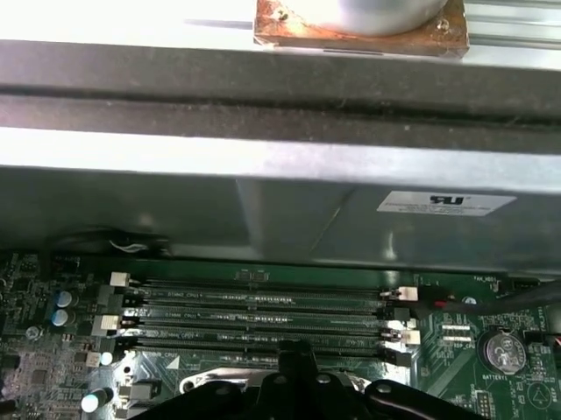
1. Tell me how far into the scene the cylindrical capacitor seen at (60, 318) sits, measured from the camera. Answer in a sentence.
It's roughly 17.1 centimeters from the lens.
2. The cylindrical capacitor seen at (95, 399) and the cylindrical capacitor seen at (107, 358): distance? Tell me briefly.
Best guess: 1.8 centimeters.
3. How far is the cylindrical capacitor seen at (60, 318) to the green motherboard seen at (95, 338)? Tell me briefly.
Estimated: 2.0 centimeters.
